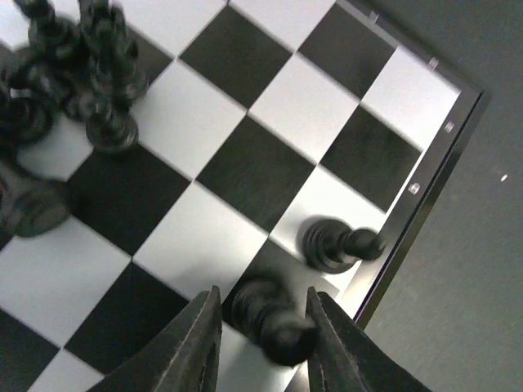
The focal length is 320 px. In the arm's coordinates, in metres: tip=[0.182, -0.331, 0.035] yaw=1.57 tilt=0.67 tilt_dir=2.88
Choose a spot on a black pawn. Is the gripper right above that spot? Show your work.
Black pawn: pixel (264, 314)
Where the gripper would land: (264, 308)
Gap right in the picture ≈ -0.002 m
Gap up in the picture ≈ 0.000 m
Picture right, in the arm's axes = (cos(yaw), sin(yaw)) = (cos(1.57), sin(1.57)) = (0.001, 1.000)
Picture up, in the arm's axes = (-sin(yaw), cos(yaw)) = (-1.000, 0.001)
Move = gap right × picture right + gap up × picture up = -0.002 × (0.001, 1.000) + 0.000 × (-1.000, 0.001) = (0.000, -0.002) m
Goal = tip + move = (0.182, -0.331) + (0.000, -0.002) = (0.182, -0.333) m
Distance to move = √(0.000² + (-0.002)²) = 0.002 m
Lined up (within 0.02 m)? 0.002 < 0.02, so yes
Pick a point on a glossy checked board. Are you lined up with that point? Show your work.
Glossy checked board: pixel (288, 112)
Where the gripper would land: (264, 308)
Gap right in the picture ≈ 0.010 m
Gap up in the picture ≈ 0.067 m
Picture right, in the arm's axes = (cos(yaw), sin(yaw)) = (cos(1.57), sin(1.57)) = (0.001, 1.000)
Picture up, in the arm's axes = (-sin(yaw), cos(yaw)) = (-1.000, 0.001)
Move = gap right × picture right + gap up × picture up = 0.010 × (0.001, 1.000) + 0.067 × (-1.000, 0.001) = (-0.067, 0.010) m
Goal = tip + move = (0.182, -0.331) + (-0.067, 0.010) = (0.115, -0.321) m
Distance to move = √((-0.067)² + 0.010²) = 0.068 m
Lined up (within 0.02 m)? 0.068 ≥ 0.02, so no
